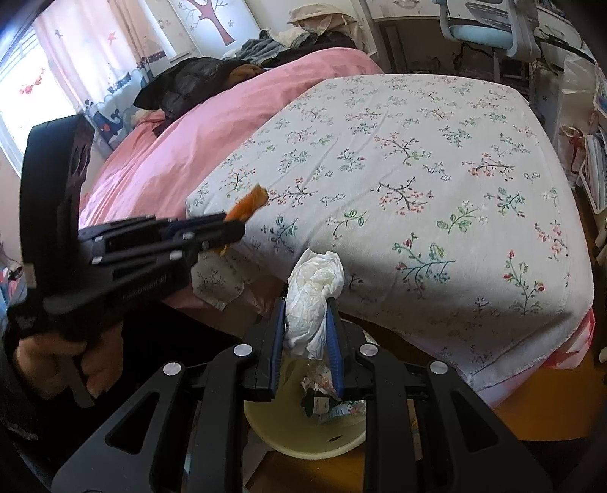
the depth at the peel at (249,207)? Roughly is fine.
177 mm
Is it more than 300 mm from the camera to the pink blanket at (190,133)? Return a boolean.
true
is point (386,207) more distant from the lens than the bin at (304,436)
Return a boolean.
false
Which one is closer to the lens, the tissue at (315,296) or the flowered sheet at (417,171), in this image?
the tissue
